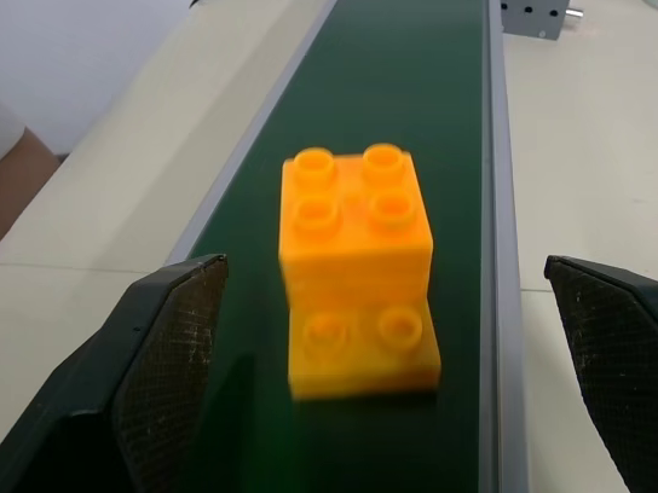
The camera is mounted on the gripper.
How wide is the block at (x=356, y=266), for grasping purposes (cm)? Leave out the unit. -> 2.9
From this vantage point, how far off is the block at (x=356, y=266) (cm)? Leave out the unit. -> 9.2
